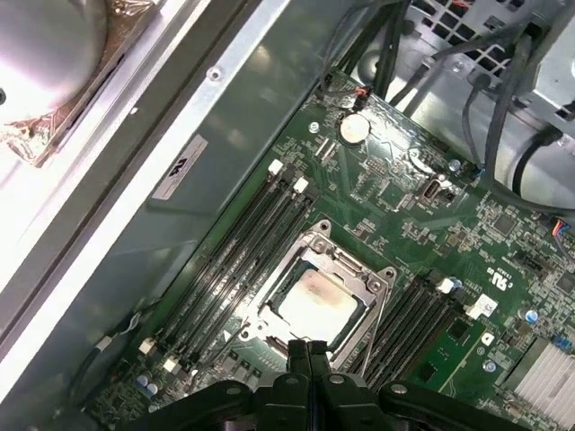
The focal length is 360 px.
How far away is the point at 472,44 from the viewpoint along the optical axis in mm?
235

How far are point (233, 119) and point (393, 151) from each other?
133 mm

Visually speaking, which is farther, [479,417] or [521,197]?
[521,197]

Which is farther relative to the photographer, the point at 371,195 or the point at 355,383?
the point at 371,195

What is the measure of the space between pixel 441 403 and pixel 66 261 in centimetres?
11.6

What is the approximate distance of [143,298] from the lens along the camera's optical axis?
0.757ft

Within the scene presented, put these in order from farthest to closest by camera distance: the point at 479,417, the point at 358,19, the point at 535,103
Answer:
the point at 358,19 > the point at 535,103 > the point at 479,417

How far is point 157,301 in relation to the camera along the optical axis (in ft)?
0.825

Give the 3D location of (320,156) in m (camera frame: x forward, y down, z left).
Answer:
(0.250, -0.044, -0.024)

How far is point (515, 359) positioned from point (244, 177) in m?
0.225

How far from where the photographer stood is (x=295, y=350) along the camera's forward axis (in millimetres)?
146

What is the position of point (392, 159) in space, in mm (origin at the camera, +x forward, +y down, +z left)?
(248, -42, -74)

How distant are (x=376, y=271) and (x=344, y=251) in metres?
0.027

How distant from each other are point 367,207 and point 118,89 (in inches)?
8.45

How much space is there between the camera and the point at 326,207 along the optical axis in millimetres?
249

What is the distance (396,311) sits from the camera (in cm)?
24.2

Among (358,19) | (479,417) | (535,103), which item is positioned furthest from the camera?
(358,19)

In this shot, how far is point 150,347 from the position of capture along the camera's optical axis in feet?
0.767

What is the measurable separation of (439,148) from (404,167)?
2.7cm

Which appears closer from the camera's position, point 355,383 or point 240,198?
point 355,383

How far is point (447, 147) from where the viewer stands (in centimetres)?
24.5

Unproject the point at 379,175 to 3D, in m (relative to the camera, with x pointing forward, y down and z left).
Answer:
(0.248, -0.031, -0.066)

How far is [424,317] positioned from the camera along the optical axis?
0.795 ft
